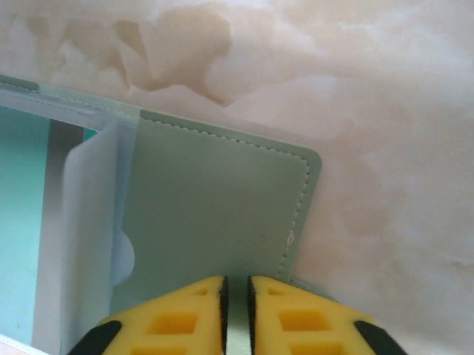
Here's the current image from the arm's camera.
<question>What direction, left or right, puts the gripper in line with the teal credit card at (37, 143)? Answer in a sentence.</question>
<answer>Relative to the gripper, the teal credit card at (37, 143) is on the left.</answer>
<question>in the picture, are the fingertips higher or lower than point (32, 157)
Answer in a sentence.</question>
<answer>The fingertips are lower in the picture.</answer>
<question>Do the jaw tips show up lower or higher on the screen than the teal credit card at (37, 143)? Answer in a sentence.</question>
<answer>The jaw tips are lower in the image.</answer>
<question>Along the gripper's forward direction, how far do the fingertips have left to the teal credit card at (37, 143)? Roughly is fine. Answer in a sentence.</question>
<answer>Projected onto the approach axis, the distance from the fingertips to the teal credit card at (37, 143) comes to 3 centimetres.</answer>
